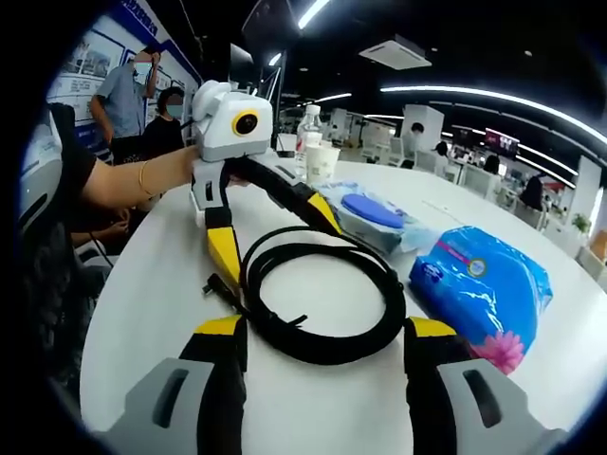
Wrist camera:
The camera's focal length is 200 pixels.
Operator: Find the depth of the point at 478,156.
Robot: 99.1 inches
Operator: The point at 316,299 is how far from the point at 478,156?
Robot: 150.8 inches
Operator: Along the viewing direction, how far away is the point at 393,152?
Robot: 134.4 inches
